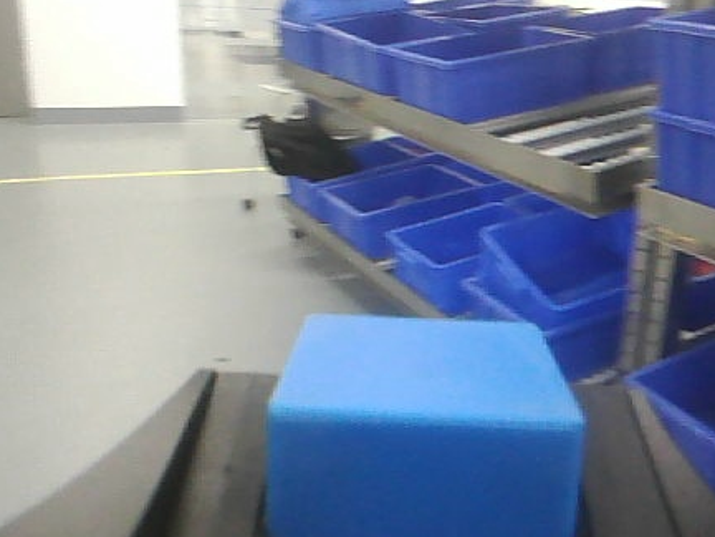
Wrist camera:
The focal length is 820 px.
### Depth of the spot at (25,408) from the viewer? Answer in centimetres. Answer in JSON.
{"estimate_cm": 260.6}

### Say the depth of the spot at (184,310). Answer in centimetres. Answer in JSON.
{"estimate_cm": 329.6}

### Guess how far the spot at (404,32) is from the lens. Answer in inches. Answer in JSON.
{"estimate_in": 127.6}

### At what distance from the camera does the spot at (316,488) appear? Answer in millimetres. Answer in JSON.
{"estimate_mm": 88}

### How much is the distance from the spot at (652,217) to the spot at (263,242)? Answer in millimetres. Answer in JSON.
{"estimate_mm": 2925}

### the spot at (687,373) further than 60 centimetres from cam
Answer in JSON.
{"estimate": true}

